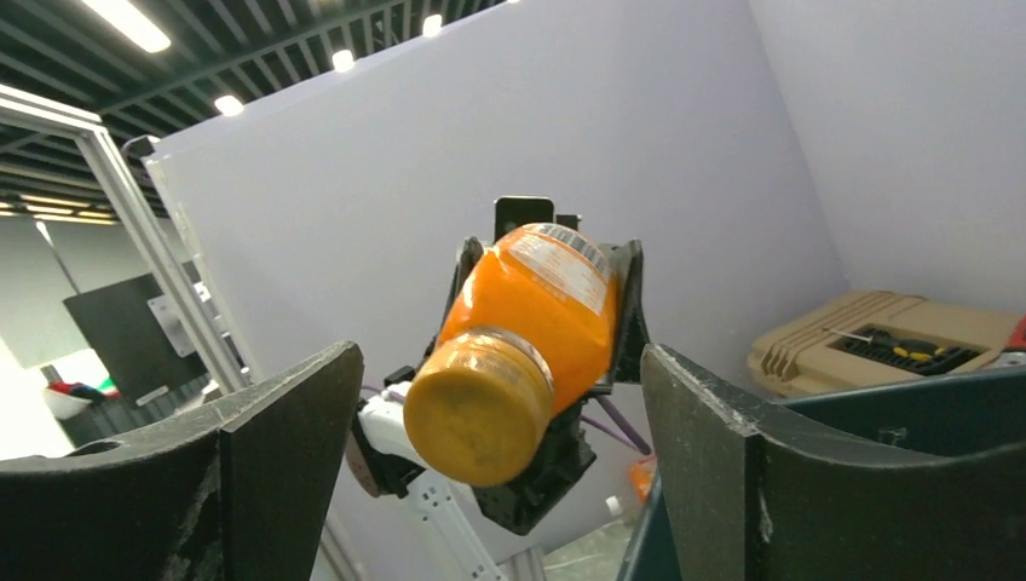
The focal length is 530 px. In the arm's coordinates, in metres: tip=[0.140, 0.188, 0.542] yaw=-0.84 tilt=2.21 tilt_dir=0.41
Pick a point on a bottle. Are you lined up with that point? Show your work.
Bottle: at (522, 356)
Going straight down, the gripper lands at: (502, 354)
Offset right in the picture ≈ 0.004 m
Offset up in the picture ≈ 0.002 m
Picture right, in the arm's axes = (cos(yaw), sin(yaw)) = (cos(-0.84), sin(-0.84)) = (0.667, -0.745)
Picture up, in the arm's axes = (-sin(yaw), cos(yaw)) = (0.745, 0.667)
Move = offset right × picture right + offset up × picture up = 0.004 × (0.667, -0.745) + 0.002 × (0.745, 0.667) = (0.004, -0.002) m
New position = tip + move = (0.140, 0.188) + (0.004, -0.002) = (0.144, 0.186) m
Length of the move = √(0.004² + (-0.002)²) = 0.004 m
Lined up (within 0.02 m)? 0.004 < 0.02, so yes
